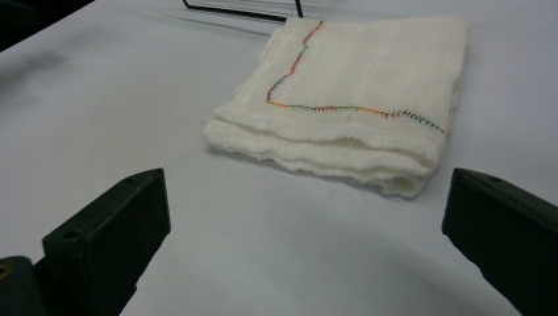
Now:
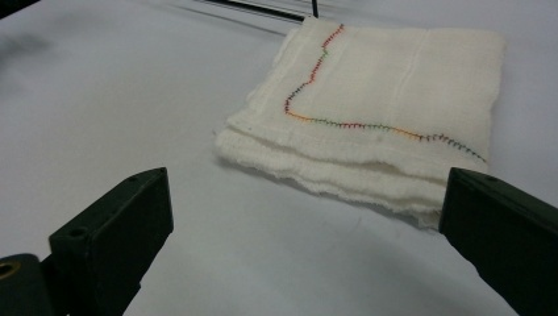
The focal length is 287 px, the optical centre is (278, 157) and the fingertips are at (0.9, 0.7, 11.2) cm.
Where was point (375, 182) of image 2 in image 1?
[345, 156]
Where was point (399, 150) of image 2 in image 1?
[366, 127]
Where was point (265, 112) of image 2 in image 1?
[249, 103]
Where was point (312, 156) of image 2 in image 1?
[289, 137]
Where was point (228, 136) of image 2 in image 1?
[215, 125]
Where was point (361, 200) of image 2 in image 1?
[332, 174]
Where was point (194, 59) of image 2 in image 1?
[190, 63]
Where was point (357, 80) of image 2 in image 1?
[332, 69]
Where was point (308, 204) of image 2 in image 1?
[286, 182]
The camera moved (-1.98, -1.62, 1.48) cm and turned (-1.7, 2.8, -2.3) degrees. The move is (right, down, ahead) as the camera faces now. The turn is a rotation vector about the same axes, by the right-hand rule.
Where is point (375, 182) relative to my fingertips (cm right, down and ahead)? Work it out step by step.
In image 1: (345, 156)
Lens distortion: small
Corrected for the turn = (345, 156) rotated by (1.7, -2.8, 2.3) degrees = (331, 150)
Parallax in x = 331 - 375 = -44 px
Pixels from centre = 331 - 278 = 53 px
Depth = (focal length * move right - pixels from centre * move ahead) / parallax = (287 * (-1.98) - 53 * 1.48) / (-44) = (-568.26 - 78.44) / (-44) = -646.7 / (-44) = 14.7 cm
Right of the camera = (x - centre x) * depth / focal length = (375 - 278) * 14.7 / 287 = 5.0 cm
Down from the camera = (y - centre y) * depth / focal length = (182 - 157) * 14.7 / 287 = 1.3 cm
From the fingertips = (right, down, depth) - fingertips = (5.0, 1.3, 14.7) - (0.9, 0.7, 11.2) = (4.1, 0.6, 3.5) cm
Between the fingers? no
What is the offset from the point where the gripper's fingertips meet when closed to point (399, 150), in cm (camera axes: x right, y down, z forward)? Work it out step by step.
In image 1: (366, 127)
Lens distortion: small
Corrected for the turn = (366, 127) rotated by (1.7, -2.8, 2.3) degrees = (352, 122)
Parallax in x = 352 - 399 = -47 px
Pixels from centre = 352 - 278 = 74 px
Depth = (focal length * move right - pixels from centre * move ahead) / parallax = (287 * (-1.98) - 74 * 1.48) / (-47) = (-568.26 - 109.52) / (-47) = -677.78 / (-47) = 14.4 cm
Right of the camera = (x - centre x) * depth / focal length = (399 - 278) * 14.4 / 287 = 6.1 cm
Down from the camera = (y - centre y) * depth / focal length = (150 - 157) * 14.4 / 287 = -0.4 cm
From the fingertips = (right, down, depth) - fingertips = (6.1, -0.4, 14.4) - (0.9, 0.7, 11.2) = (5.2, -1.1, 3.2) cm
Between the fingers? no
